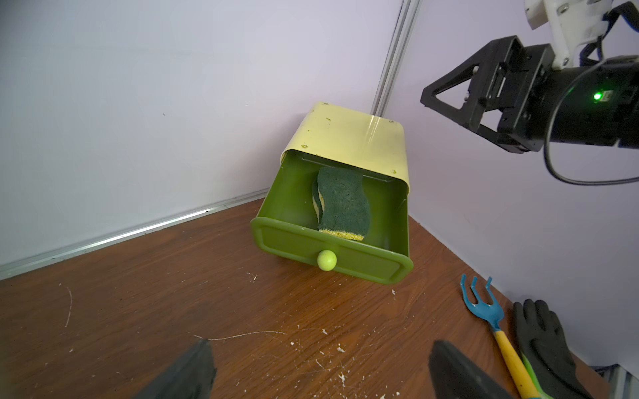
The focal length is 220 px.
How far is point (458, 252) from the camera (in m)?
0.624
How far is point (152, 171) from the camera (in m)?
0.424
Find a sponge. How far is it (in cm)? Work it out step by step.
Position in the image: (341, 200)
Edges: (313, 203), (369, 203)
Size in the image = 369 - 313 = 56 px
Physical size: about 8.3 cm
Depth = focal length * physical size / size in the image = 220 * 8.3 / 56 = 32.6 cm
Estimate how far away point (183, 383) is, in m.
0.071
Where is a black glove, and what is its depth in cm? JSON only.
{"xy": [543, 345], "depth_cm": 41.9}
